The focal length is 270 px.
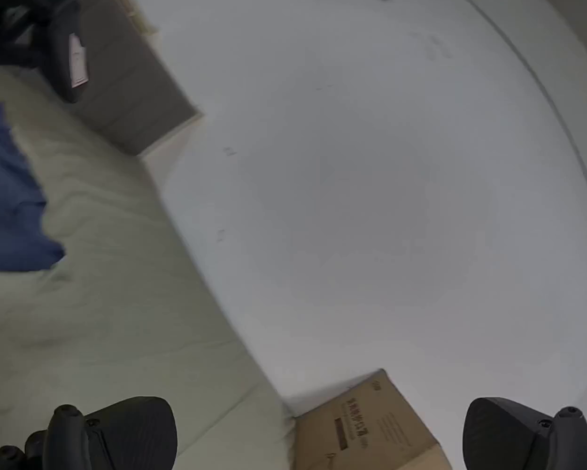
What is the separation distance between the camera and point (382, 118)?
3.981ft

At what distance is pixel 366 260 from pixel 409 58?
1.196 metres

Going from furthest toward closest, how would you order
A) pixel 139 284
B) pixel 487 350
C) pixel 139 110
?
pixel 487 350
pixel 139 110
pixel 139 284

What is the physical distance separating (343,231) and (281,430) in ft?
2.851

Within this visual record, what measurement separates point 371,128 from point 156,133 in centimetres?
101.7

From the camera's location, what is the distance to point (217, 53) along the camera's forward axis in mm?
1278

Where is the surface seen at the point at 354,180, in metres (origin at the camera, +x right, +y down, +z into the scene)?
(0.272, -0.254, 1.189)

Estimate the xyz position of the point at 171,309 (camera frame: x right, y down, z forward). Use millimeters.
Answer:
(-352, 200, 696)

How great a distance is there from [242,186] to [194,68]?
2.603 ft

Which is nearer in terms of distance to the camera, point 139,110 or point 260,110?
point 139,110

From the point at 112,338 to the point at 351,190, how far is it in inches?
41.60

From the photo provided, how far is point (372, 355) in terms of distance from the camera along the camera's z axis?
3.645 feet

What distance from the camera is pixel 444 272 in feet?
3.704

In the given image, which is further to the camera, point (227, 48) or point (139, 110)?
point (227, 48)

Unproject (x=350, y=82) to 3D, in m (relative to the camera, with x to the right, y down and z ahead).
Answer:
(0.269, -0.799, 1.237)

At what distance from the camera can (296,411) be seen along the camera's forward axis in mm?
1091

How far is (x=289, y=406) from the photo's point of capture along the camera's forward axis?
1066 millimetres

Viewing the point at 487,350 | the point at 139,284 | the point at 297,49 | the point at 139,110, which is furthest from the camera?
the point at 297,49

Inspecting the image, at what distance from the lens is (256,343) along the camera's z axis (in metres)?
1.134

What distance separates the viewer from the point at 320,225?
1.176 m

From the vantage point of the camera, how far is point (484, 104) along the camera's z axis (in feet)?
3.965

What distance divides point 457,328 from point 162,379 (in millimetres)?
1276
